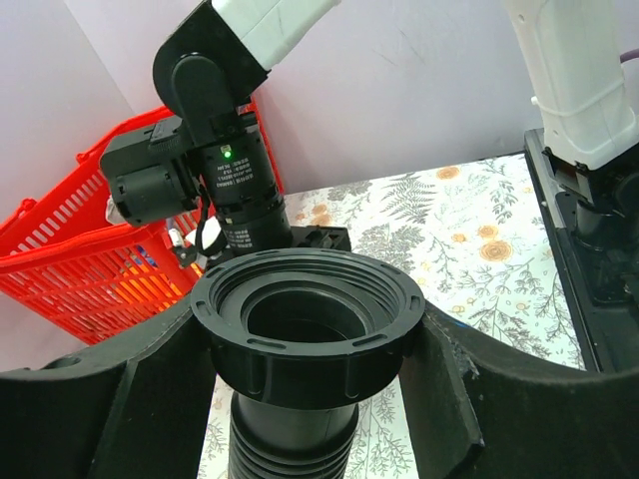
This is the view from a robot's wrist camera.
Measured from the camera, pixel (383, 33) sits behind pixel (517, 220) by 8cm.
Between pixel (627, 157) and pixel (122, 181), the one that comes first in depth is pixel (122, 181).
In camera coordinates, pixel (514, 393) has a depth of 6cm.
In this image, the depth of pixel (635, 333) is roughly 37cm.
